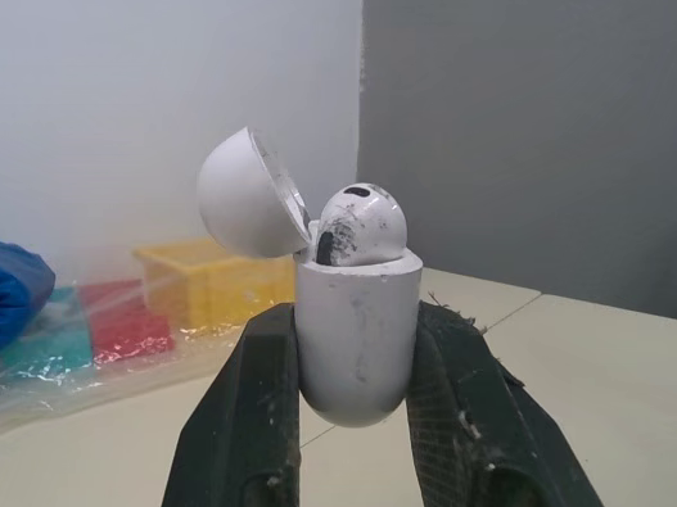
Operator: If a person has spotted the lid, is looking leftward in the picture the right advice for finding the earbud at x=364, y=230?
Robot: No.
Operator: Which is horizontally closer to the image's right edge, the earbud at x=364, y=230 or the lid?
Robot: The earbud.
